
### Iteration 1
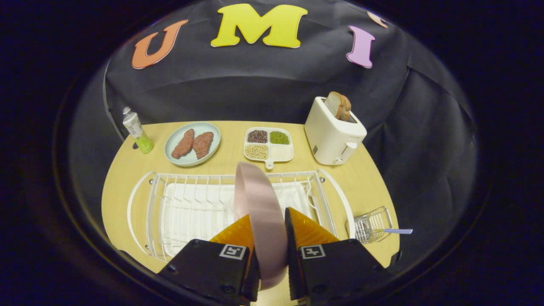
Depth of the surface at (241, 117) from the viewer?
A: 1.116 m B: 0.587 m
B
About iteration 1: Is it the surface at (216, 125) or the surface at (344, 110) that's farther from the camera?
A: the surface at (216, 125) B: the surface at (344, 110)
A

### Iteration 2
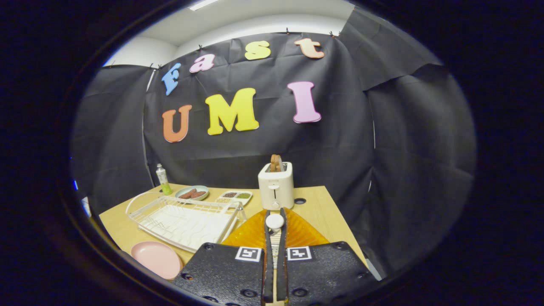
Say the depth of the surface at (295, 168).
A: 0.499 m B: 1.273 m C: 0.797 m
C
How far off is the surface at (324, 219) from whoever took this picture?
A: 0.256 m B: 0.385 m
B
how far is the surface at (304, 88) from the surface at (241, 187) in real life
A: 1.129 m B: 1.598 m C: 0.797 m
C
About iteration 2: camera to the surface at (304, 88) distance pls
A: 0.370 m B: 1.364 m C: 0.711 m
C
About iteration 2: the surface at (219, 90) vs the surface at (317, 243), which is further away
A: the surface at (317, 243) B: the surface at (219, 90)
B
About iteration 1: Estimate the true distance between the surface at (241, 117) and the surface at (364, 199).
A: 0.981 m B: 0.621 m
B
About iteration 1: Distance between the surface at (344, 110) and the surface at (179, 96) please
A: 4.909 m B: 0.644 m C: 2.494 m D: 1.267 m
B
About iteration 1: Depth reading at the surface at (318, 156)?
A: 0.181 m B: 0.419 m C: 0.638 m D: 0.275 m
B
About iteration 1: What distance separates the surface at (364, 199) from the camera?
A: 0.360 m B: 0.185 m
A
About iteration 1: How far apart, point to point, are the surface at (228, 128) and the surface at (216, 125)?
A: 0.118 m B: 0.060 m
B
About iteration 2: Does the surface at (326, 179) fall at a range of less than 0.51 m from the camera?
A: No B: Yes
A
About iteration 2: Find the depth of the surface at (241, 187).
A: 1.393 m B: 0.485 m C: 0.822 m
C
